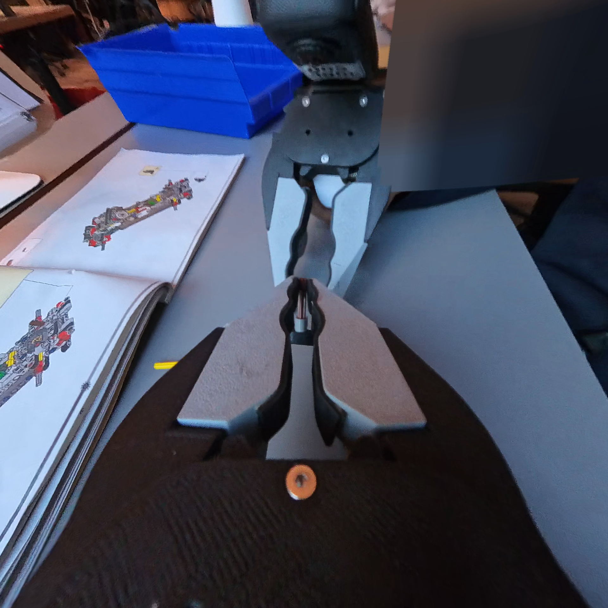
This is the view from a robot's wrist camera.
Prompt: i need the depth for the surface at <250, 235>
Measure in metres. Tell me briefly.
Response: I'd estimate 0.280 metres.

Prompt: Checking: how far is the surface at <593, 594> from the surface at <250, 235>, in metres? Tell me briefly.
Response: About 0.328 metres.

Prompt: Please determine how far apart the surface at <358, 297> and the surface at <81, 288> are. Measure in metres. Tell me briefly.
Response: It comes to 0.234 metres.

